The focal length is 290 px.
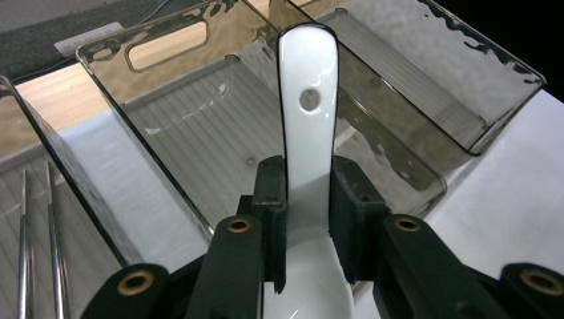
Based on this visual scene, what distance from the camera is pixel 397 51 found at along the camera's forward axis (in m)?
0.39

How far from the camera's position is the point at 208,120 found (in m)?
0.29

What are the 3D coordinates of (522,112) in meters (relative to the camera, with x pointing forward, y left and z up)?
(0.374, -0.314, 0.062)

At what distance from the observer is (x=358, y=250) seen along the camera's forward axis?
0.07m

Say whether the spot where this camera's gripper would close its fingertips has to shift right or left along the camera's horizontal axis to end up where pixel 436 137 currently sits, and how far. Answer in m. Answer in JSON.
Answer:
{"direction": "right", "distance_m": 0.120}

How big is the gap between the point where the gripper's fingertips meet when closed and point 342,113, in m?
0.15

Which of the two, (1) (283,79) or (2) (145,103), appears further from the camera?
(2) (145,103)

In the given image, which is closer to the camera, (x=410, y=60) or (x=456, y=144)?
(x=456, y=144)

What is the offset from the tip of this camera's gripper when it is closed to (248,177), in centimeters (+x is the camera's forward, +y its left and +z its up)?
(15.7, 4.1, -0.9)

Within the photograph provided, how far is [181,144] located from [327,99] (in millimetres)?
217

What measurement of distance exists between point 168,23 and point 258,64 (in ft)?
0.33

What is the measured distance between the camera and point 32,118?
191 millimetres

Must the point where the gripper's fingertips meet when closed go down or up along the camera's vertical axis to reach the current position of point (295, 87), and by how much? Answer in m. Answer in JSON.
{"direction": "up", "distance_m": 0.030}

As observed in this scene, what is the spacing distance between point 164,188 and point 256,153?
0.09 m

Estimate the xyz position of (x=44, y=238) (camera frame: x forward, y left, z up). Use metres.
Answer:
(0.220, 0.183, -0.061)

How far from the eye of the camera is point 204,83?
0.32m

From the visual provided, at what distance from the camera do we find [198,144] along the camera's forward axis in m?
0.28

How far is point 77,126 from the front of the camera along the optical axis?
271 mm

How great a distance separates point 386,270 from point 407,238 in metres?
0.01

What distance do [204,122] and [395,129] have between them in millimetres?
187

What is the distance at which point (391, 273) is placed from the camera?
0.07 metres

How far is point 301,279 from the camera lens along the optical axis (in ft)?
0.30

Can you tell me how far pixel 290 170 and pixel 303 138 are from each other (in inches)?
0.42

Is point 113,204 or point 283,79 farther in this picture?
point 113,204

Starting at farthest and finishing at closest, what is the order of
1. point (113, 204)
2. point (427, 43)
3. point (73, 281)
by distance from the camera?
point (427, 43), point (113, 204), point (73, 281)

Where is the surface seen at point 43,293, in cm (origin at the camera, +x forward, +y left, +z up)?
(20.4, 17.0, -9.5)

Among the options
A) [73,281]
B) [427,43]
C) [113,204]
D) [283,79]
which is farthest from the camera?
[427,43]
